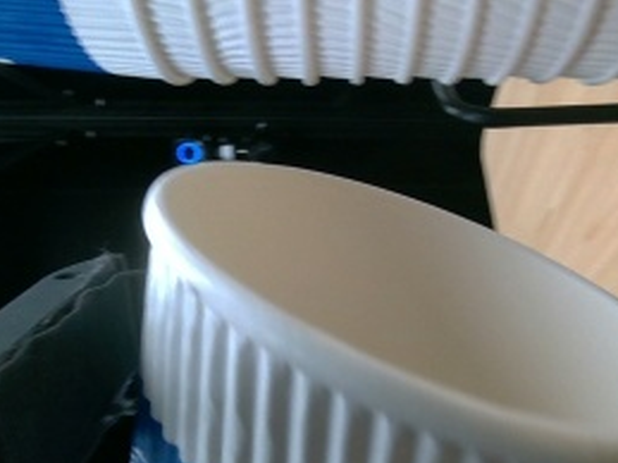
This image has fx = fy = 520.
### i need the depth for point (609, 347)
3.1 inches

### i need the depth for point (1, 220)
60.1 inches

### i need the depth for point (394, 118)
55.4 inches

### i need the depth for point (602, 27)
5.6 inches

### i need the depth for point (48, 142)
59.3 inches

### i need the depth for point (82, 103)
58.1 inches

